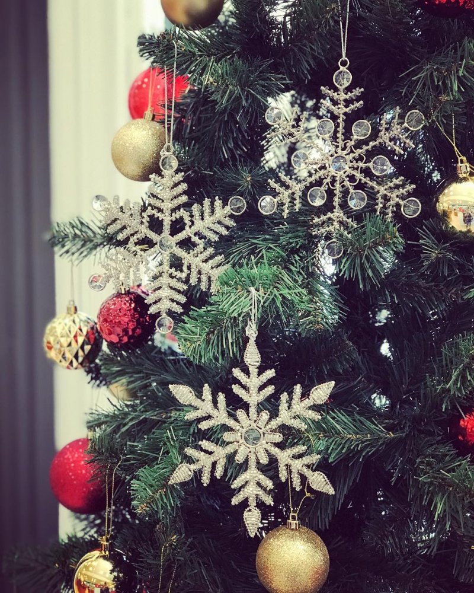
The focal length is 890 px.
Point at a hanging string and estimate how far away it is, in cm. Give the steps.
Location: (173, 99)
Edges: (167, 148), (173, 40)
Size in pixels = √((173 − 167)² + (148 − 40)²) = 108 px
Real size ≈ 8.8 cm
Distance = focal length × real size ÷ size in pixels = 890 × 8.8 ÷ 108 = 72.5 cm
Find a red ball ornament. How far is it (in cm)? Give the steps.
Location: (77, 479)
Edges: (66, 445), (88, 513)
Size in pixels = √((88 − 66)² + (513 − 445)²) = 71 px
Real size ≈ 6.3 cm
Distance = focal length × real size ÷ size in pixels = 890 × 6.3 ÷ 71 = 79.0 cm
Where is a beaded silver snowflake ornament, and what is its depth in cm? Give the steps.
Location: (253, 436)
Edges: (249, 324), (255, 534)
Size in pixels = √((255 − 249)² + (534 − 324)²) = 210 px
Real size ≈ 14.9 cm
Distance = focal length × real size ÷ size in pixels = 890 × 14.9 ÷ 210 = 63.1 cm
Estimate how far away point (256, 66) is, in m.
0.677
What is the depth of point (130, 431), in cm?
73.9
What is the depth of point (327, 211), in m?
0.669
